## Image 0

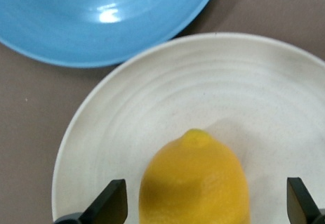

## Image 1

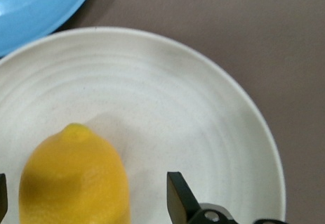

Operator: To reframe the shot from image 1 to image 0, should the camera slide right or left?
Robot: left
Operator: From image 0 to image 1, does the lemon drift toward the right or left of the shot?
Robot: left
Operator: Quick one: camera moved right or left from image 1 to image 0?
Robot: left
